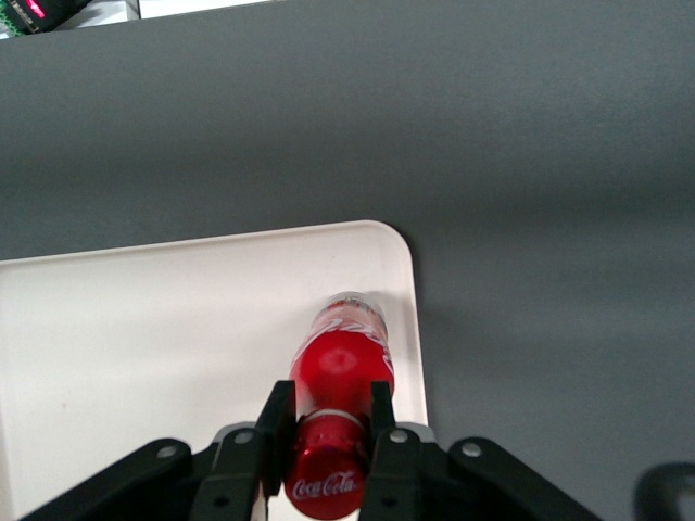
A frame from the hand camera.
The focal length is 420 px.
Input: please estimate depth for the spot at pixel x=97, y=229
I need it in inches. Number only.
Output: 13.7
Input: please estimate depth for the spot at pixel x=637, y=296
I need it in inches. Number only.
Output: 12.5
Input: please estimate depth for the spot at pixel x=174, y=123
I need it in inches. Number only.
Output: 13.4
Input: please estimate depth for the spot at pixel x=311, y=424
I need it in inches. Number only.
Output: 5.2
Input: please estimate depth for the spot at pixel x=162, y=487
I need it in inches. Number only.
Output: 3.8
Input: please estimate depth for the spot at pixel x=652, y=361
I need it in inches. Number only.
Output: 12.6
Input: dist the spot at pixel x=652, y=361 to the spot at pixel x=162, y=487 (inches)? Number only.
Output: 14.0
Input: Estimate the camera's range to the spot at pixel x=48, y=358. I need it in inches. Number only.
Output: 14.0
